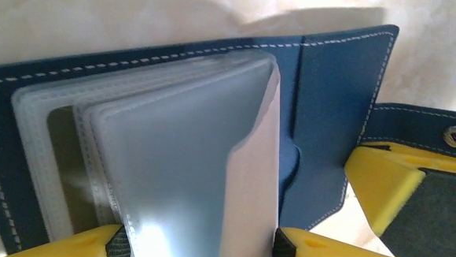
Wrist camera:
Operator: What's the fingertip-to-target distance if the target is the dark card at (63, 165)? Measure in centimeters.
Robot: 4.6cm
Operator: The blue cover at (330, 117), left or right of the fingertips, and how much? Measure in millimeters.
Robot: right by 57mm
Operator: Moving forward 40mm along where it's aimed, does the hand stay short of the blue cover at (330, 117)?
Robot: yep
